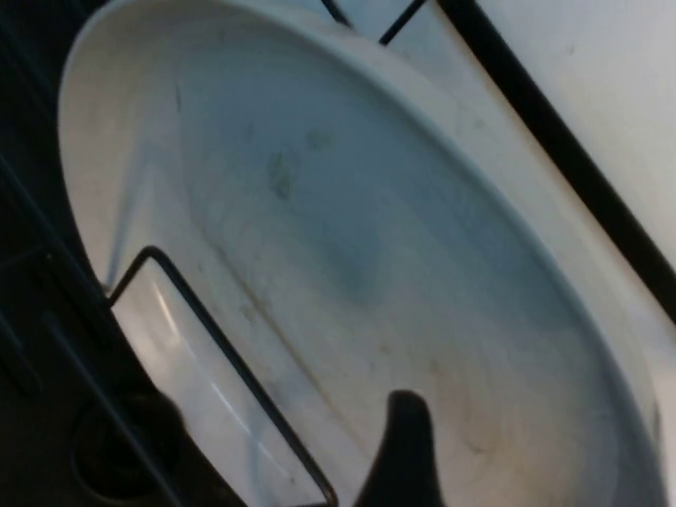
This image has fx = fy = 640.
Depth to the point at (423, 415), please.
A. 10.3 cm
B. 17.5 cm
A.

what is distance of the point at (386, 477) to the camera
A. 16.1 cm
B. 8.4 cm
B.

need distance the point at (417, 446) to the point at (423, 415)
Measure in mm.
11 mm

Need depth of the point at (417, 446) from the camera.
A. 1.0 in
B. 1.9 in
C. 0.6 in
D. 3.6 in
D.

